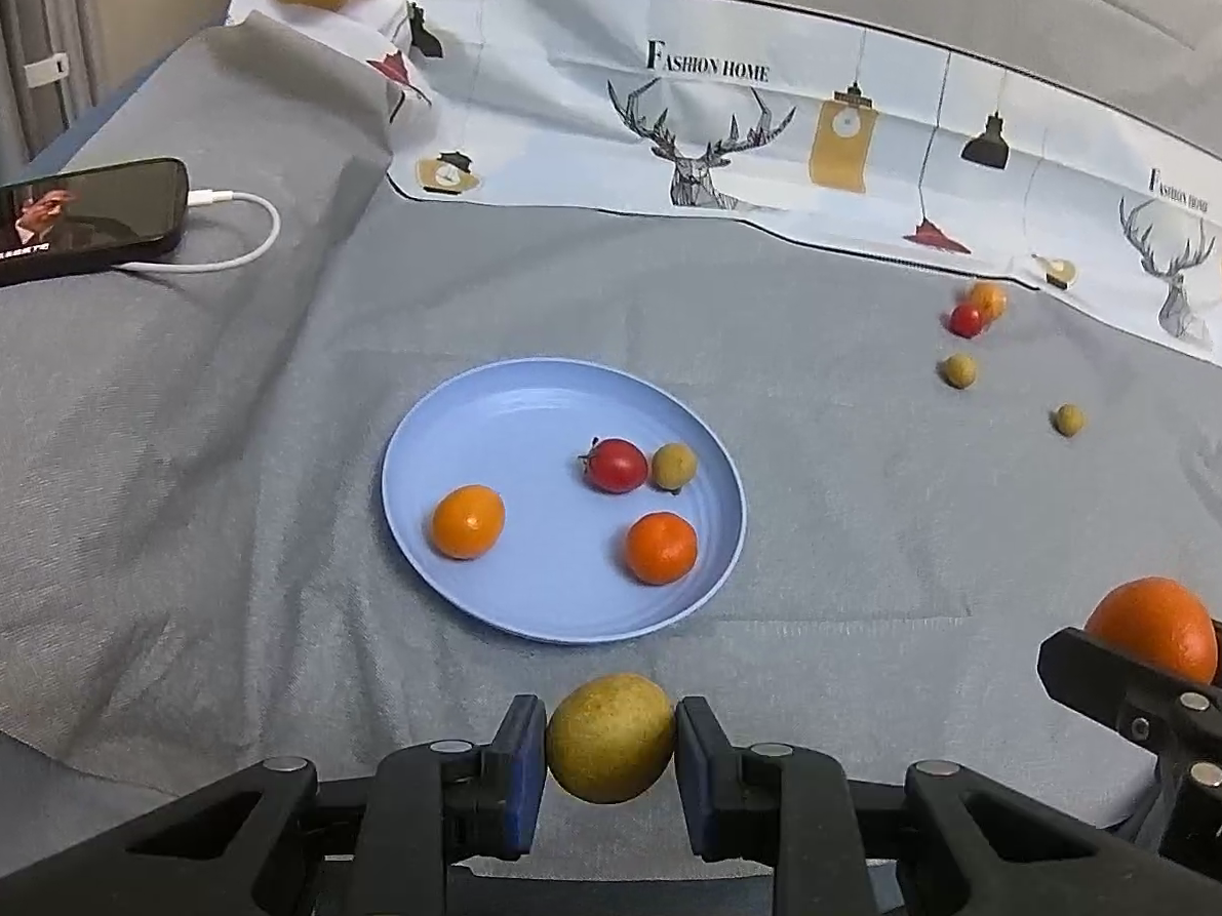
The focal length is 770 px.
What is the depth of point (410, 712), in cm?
32.5
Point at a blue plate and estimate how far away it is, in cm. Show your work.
Position in the image: (535, 609)
Opposite edges: (389, 441), (736, 563)
Span in pixels = sqrt((736 - 389)^2 + (563 - 441)^2) = 368 px
Physical span ≈ 19.2 cm
Distance from the camera = focal length * physical span / span in pixels = 770 * 19.2 / 368 = 40.2 cm
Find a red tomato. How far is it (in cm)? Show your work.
Position in the image: (614, 466)
Opposite edges: (585, 466), (648, 466)
Span in pixels = 648 - 585 = 63 px
Physical span ≈ 3.4 cm
Distance from the camera = focal length * physical span / span in pixels = 770 * 3.4 / 63 = 41.6 cm
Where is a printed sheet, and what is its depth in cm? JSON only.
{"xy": [842, 143], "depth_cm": 67.1}
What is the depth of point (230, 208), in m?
0.307
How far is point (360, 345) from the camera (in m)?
0.465
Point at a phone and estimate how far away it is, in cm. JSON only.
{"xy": [32, 235], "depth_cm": 24.1}
